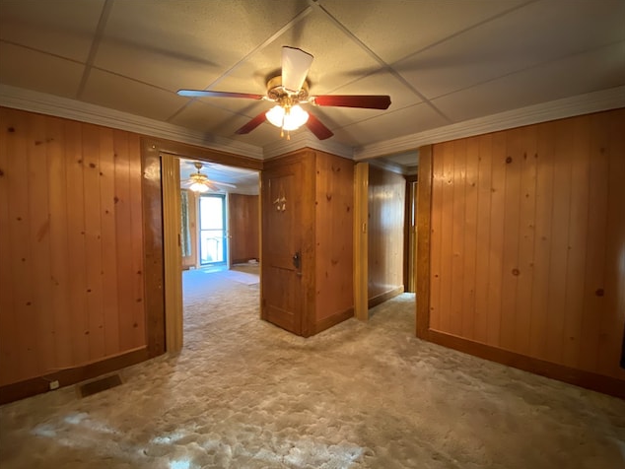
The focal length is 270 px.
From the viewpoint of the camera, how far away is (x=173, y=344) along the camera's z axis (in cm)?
265

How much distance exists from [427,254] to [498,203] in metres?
0.81

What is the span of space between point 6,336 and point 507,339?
3.99m

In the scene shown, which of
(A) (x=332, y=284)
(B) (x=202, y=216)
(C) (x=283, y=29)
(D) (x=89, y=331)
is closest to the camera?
(C) (x=283, y=29)

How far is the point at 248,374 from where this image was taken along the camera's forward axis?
2.26m

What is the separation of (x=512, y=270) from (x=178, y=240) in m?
3.18

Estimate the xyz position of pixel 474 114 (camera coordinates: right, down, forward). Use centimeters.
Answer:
(144, -106, 236)

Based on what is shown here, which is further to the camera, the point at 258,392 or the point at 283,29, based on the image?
the point at 258,392

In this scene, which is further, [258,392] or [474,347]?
[474,347]

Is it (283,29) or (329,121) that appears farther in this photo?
(329,121)

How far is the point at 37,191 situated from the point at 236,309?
2623mm

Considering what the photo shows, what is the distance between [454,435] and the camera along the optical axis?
163 cm

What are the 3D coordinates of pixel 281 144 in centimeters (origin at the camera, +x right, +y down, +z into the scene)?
(-36, -105, 309)

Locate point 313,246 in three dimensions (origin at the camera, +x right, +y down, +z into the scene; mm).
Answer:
(17, 140, 2998)

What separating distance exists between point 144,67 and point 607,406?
12.5 feet

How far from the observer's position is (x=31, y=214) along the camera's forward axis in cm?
194

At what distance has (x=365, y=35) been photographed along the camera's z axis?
1336 mm

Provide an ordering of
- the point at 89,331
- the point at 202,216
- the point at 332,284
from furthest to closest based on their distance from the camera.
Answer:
the point at 202,216
the point at 332,284
the point at 89,331

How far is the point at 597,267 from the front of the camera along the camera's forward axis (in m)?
2.02

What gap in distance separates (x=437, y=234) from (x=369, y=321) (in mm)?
1451

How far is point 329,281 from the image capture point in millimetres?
3237

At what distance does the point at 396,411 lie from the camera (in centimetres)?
183

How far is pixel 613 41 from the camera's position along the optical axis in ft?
4.58
